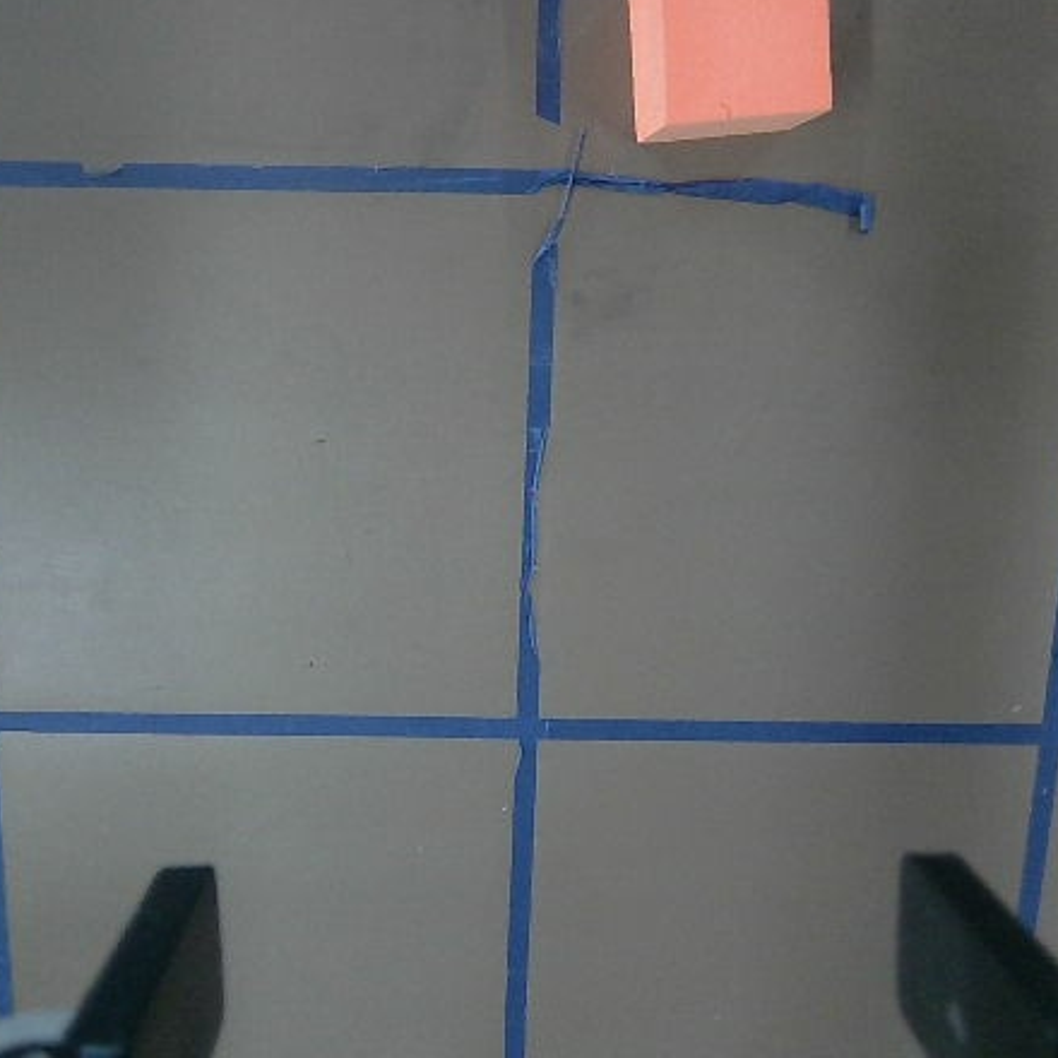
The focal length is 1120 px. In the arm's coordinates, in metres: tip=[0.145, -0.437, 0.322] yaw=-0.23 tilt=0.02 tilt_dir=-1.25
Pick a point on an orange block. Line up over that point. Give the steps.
Orange block: pixel (729, 13)
Spot straight below the gripper: (493, 525)
Gap right in the image ≈ 0.085 m
Gap up in the image ≈ 0.191 m
Image right, in the arm's axes = (cos(yaw), sin(yaw)) = (cos(-0.23), sin(-0.23)) = (0.974, -0.228)
Image up, in the arm's axes = (-sin(yaw), cos(yaw)) = (0.228, 0.974)
Move = gap right * image right + gap up * image up = 0.085 * (0.974, -0.228) + 0.191 * (0.228, 0.974) = (0.126, 0.167) m
New position = tip + move = (0.145, -0.437) + (0.126, 0.167) = (0.271, -0.270) m
Length of the move = sqrt(0.126^2 + 0.167^2) = 0.209 m
Already lined up (within 0.02 m)? 0.209 >= 0.02, so no
